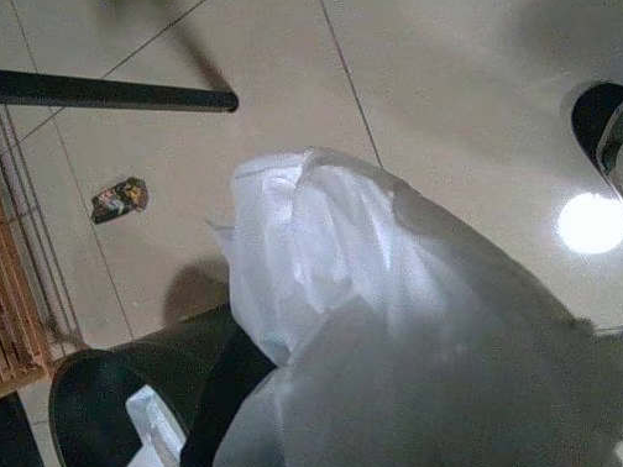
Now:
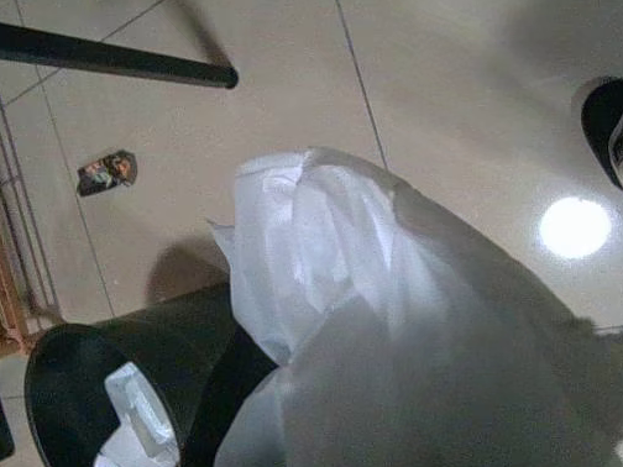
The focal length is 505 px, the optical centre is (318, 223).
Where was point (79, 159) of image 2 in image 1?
[92, 189]
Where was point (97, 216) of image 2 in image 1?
[112, 243]
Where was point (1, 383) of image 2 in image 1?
[30, 409]
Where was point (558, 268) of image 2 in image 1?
[558, 270]
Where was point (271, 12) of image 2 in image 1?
[266, 37]
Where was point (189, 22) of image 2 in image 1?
[189, 51]
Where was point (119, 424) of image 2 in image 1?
[141, 445]
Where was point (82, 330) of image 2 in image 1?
[101, 354]
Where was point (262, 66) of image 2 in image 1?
[261, 88]
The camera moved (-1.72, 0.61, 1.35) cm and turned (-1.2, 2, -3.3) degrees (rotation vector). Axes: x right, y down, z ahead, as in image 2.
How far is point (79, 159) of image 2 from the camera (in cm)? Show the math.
In image 1: (92, 189)
Lens distortion: small
Without the rotation = (92, 189) rotated by (1.2, -2, 3.3) degrees = (73, 164)
Parallax in x = 73 − 79 = -6 px, too small to triangulate
Depth ≈ 86.3 cm
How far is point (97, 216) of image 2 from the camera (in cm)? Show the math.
In image 1: (112, 243)
Lens distortion: small
Without the rotation = (112, 243) rotated by (1.2, -2, 3.3) degrees = (91, 220)
Parallax in x = 91 − 97 = -6 px, too small to triangulate
Depth ≈ 87.1 cm
